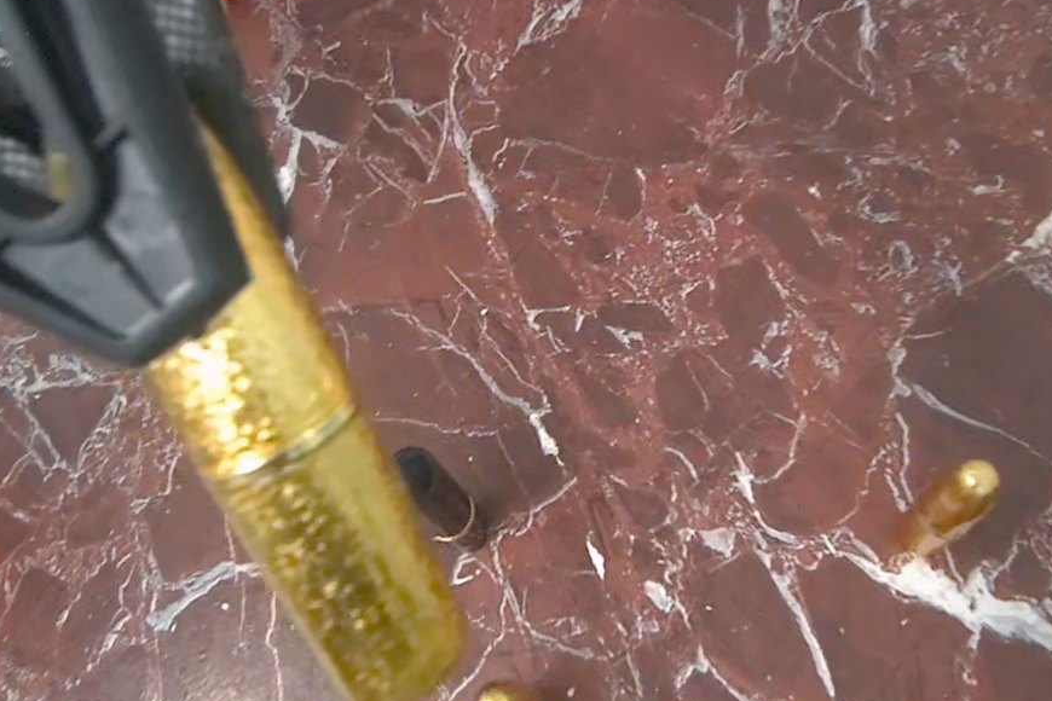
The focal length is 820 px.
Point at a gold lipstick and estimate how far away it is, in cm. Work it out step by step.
Position in the image: (310, 498)
Edges: (197, 469), (355, 391)
Size in pixels = sqrt((355 - 197)^2 + (469 - 391)^2) = 176 px
True size ≈ 1.8 cm
Depth = focal length * true size / size in pixels = 820 * 1.8 / 176 = 8.4 cm
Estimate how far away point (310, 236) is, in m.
0.422
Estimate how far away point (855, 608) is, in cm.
30.9
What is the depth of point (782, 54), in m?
0.423
